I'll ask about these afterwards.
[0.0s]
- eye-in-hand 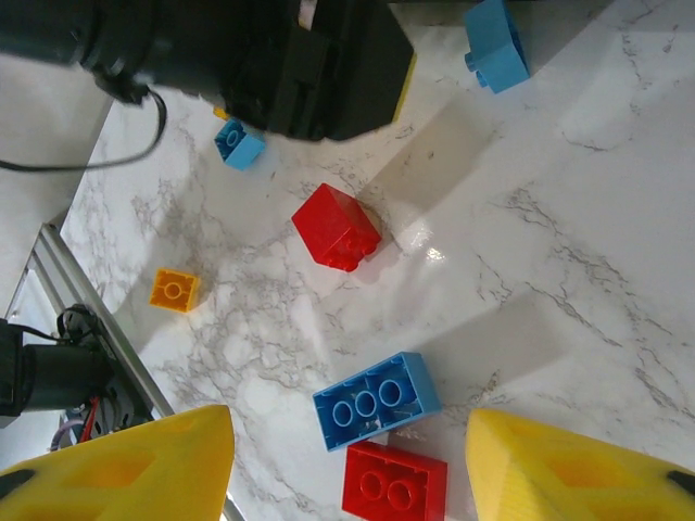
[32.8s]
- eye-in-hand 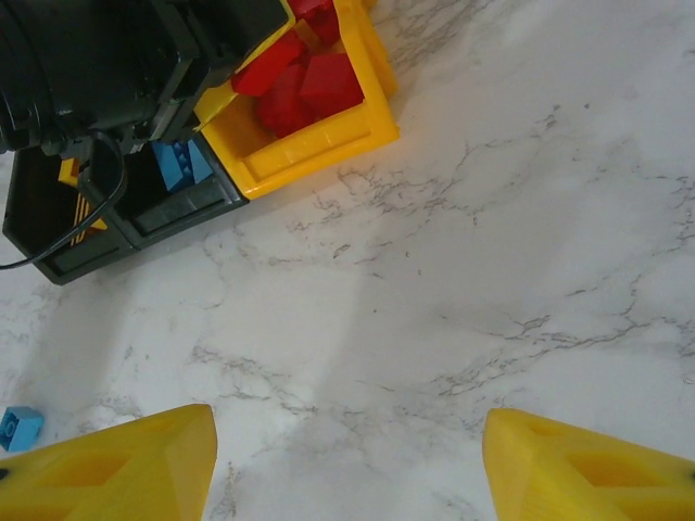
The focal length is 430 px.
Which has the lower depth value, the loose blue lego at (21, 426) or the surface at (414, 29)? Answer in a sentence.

In this photo, of the loose blue lego at (21, 426) and the surface at (414, 29), the one closer to the camera is the surface at (414, 29).

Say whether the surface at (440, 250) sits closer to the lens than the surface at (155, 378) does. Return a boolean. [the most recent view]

true

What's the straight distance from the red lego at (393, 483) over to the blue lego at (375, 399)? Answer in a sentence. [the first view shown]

The real-world distance between the red lego at (393, 483) and the blue lego at (375, 399) is approximately 3.9 cm.

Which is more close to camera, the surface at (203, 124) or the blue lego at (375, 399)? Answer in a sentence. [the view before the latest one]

Between the surface at (203, 124) and the blue lego at (375, 399), the one closer to the camera is the blue lego at (375, 399).

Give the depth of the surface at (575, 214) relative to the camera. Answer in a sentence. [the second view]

Seen from the camera, the surface at (575, 214) lies at a depth of 22.8 cm.

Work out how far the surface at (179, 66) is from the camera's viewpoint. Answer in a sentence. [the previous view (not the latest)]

The distance from the camera to the surface at (179, 66) comes out to 15.7 cm.

